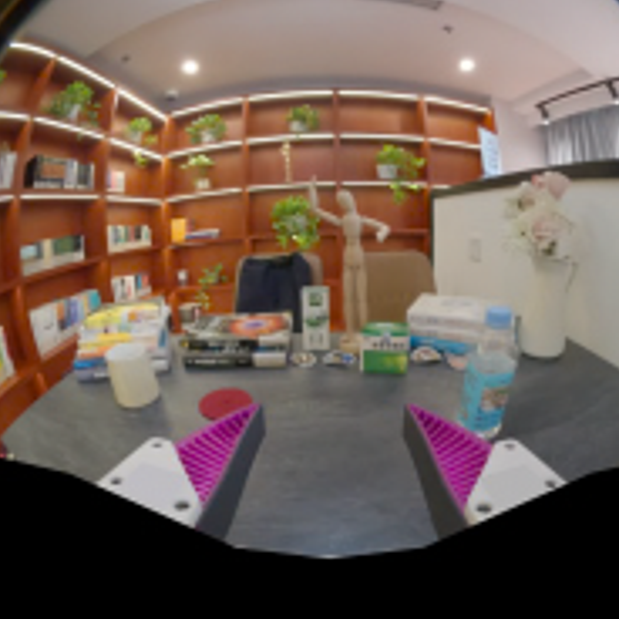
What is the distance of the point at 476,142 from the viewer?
210.3 cm

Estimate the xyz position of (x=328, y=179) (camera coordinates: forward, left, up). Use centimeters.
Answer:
(238.4, -14.9, 112.5)

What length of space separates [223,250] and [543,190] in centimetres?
259.5

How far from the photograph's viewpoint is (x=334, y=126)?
2133 millimetres

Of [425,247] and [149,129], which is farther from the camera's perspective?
[425,247]

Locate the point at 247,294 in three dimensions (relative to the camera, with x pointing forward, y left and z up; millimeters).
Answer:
(1220, 263, 62)

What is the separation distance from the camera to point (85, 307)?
4.833 ft

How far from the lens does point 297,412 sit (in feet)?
1.365

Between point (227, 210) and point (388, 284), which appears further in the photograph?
point (227, 210)

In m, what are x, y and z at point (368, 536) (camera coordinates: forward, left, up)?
(0.201, -0.048, -0.209)

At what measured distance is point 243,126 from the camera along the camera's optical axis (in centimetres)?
208.6

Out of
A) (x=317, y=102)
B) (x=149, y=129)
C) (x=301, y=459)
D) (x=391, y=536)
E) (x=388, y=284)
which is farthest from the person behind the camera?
(x=317, y=102)

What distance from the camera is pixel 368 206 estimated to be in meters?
2.460

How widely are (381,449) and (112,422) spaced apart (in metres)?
0.402

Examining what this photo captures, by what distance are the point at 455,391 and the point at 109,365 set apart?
1.851 ft

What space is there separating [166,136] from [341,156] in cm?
165.8

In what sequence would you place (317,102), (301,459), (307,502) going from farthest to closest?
1. (317,102)
2. (301,459)
3. (307,502)

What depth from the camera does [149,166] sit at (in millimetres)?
2315

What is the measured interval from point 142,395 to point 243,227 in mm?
2154

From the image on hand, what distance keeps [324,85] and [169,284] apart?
90.15 inches

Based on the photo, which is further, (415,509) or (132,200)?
(132,200)

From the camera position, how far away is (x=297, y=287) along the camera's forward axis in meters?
1.170

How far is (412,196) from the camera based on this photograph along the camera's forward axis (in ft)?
7.952
